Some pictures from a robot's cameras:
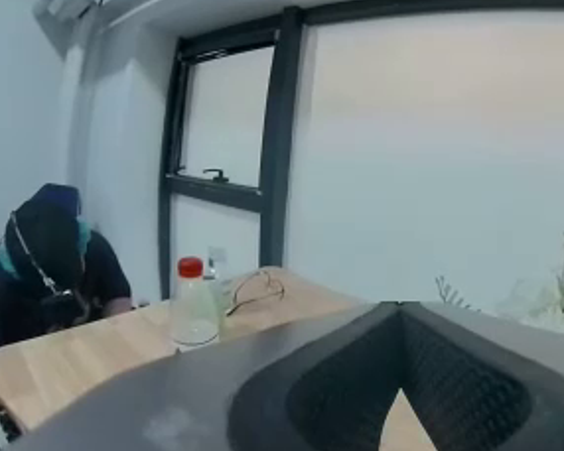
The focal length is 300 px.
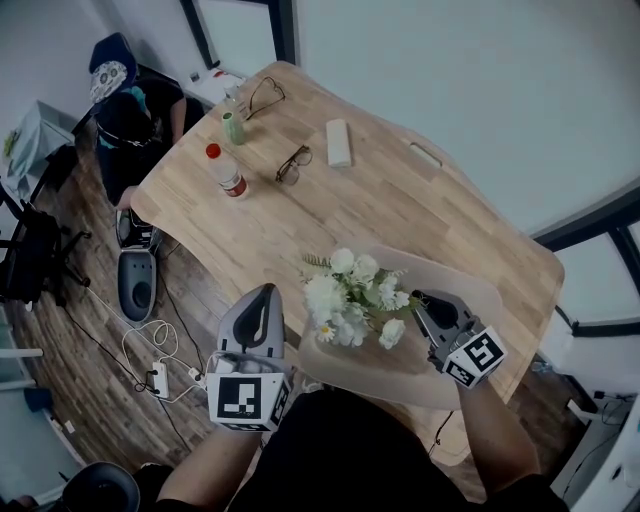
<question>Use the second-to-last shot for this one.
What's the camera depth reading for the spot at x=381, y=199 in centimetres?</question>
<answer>104.7 centimetres.</answer>
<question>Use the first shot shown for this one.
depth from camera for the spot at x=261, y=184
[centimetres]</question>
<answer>132.2 centimetres.</answer>
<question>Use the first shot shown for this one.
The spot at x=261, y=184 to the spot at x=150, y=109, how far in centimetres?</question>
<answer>90.1 centimetres.</answer>
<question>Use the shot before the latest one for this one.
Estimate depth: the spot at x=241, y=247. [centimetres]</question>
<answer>151.5 centimetres.</answer>
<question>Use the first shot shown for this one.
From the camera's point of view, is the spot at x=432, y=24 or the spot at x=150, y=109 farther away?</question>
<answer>The spot at x=150, y=109.</answer>
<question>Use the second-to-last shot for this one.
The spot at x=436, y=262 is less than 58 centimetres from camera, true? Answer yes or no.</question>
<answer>No.</answer>
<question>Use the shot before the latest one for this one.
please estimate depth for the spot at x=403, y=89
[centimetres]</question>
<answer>92.7 centimetres.</answer>
